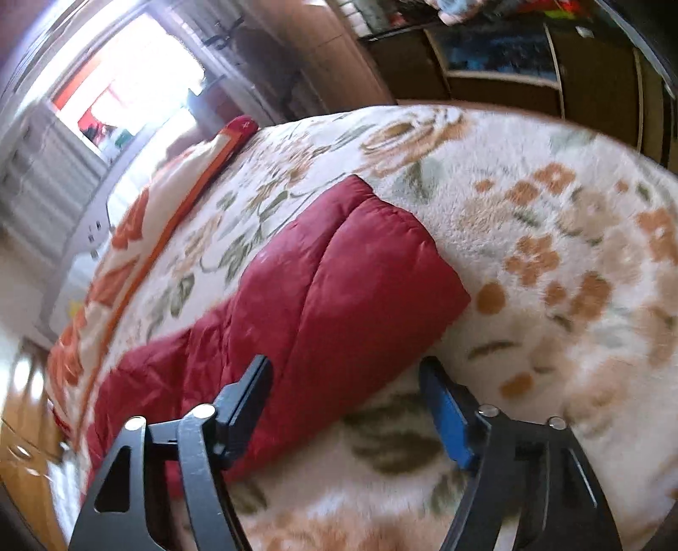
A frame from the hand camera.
Compute the norm of the vector from point (405, 445) to point (381, 254). Use centimeters.
Answer: 8.1
If I'm looking through this camera, how far away is point (407, 395)? Use centimeters.
Answer: 10.7
Estimate the distance between the camera and point (337, 437). Use centimeters.
Answer: 11.5
what depth is point (405, 445) at
Use centimeters.
Answer: 9.5
Determine whether point (499, 183) or point (381, 254) is closer to the camera.
Answer: point (381, 254)
